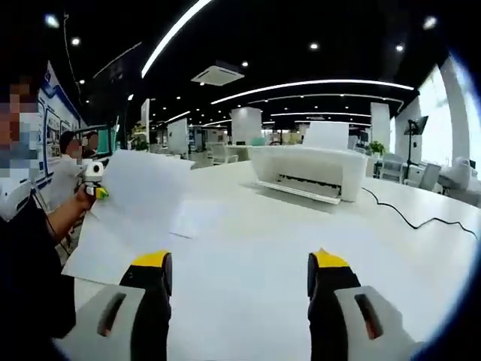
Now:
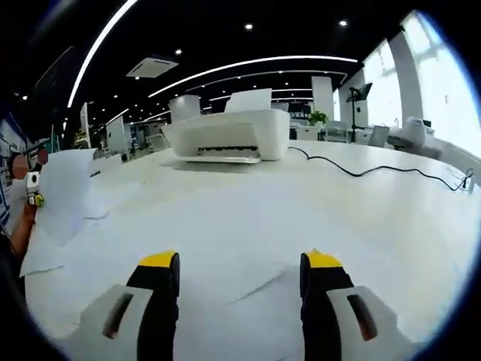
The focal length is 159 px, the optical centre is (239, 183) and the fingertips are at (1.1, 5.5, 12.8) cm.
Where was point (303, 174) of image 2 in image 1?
[377, 222]
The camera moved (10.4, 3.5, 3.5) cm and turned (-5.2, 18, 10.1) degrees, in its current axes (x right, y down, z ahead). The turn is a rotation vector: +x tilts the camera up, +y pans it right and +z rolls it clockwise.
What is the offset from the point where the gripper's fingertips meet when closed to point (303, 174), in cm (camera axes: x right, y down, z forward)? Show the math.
Match in image 1: (377, 222)
Lens distortion: too large to triangulate
Depth by eye ≈ 32.6 cm
Right of the camera ≈ 13.8 cm
Down from the camera ≈ -1.8 cm
From the fingertips = (right, down, depth) − fingertips = (13.8, -1.8, 32.6) − (1.1, 5.5, 12.8) = (12.7, -7.3, 19.8) cm
Between the fingers? no
